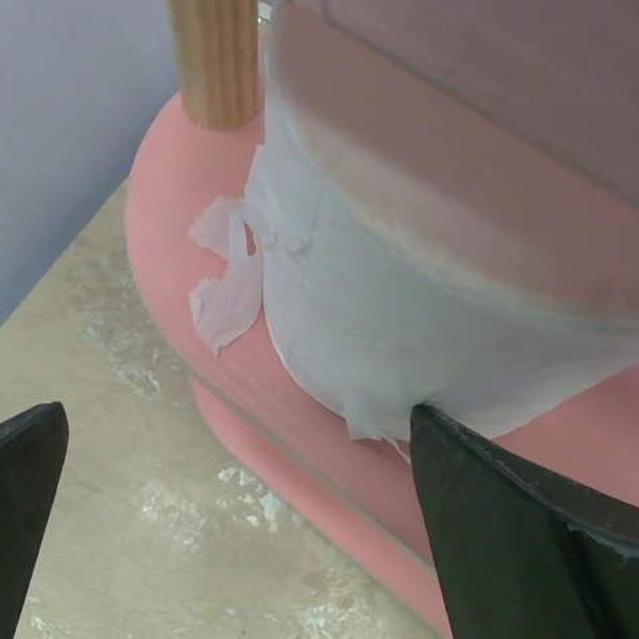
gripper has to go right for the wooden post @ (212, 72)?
no
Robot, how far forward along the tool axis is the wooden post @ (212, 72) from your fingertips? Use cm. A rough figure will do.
12 cm along the approach axis.
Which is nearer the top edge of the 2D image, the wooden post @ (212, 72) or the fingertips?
The wooden post @ (212, 72) is nearer the top of the 2D image than the fingertips.
